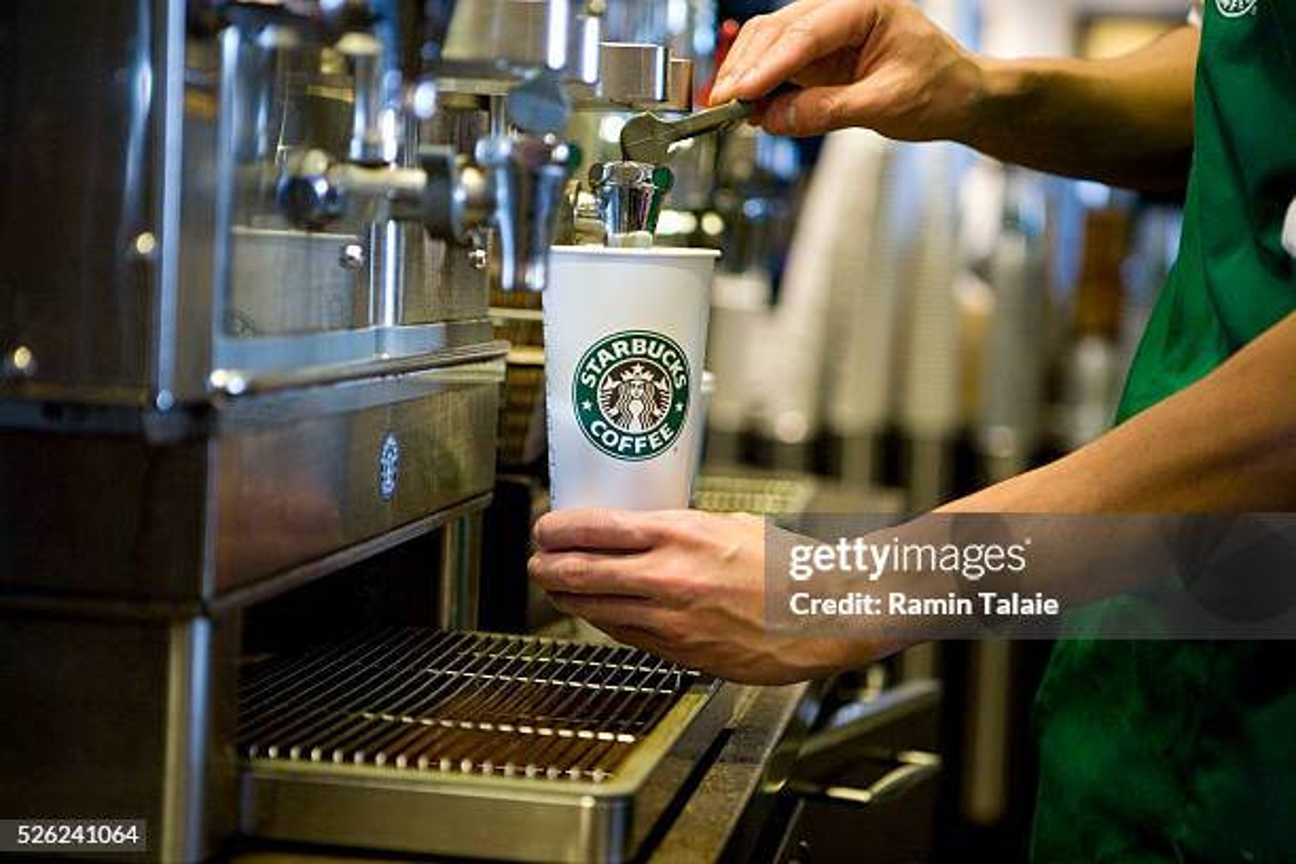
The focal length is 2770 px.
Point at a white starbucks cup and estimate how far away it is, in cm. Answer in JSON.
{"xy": [625, 373], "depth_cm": 137.2}
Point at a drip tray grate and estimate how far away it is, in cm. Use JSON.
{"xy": [458, 706], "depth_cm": 138.5}
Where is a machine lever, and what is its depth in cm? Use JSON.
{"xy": [670, 132], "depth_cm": 148.7}
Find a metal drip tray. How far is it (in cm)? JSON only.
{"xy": [754, 494], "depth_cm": 229.4}
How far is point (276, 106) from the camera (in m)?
1.289
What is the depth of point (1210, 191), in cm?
157.0
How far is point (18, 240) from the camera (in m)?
1.227
